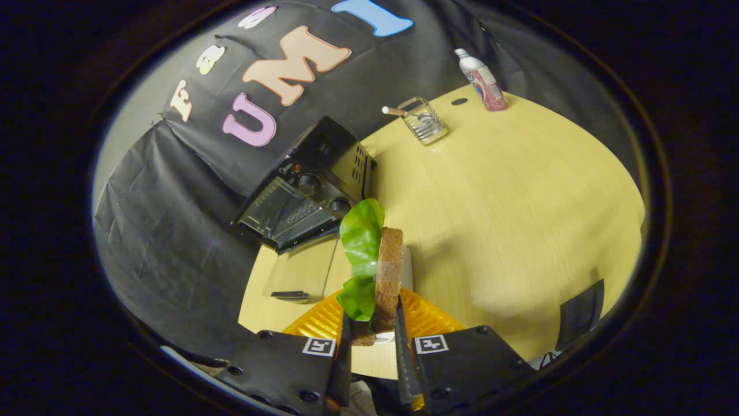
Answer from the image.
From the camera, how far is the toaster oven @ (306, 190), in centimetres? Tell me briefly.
Roughly 30.3 centimetres.

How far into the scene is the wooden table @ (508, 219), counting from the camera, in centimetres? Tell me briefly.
Somewhere near 20.5 centimetres.

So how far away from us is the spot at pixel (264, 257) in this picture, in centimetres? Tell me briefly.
I'd estimate 66.0 centimetres.

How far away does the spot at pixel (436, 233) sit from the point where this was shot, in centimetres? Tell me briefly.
That's 26.9 centimetres.

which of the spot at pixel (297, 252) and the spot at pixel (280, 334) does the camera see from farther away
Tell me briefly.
The spot at pixel (297, 252), it's more distant.

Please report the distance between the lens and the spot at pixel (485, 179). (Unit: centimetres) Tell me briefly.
Estimated at 26.2 centimetres.

